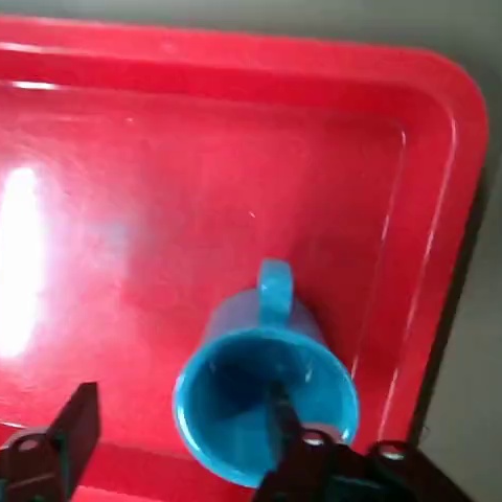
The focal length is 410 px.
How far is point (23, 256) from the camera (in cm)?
24.1
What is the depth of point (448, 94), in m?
0.17
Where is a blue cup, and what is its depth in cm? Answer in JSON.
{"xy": [266, 337], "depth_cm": 16.4}
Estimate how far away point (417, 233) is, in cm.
18.9
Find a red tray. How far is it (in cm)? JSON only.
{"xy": [83, 182], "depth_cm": 22.6}
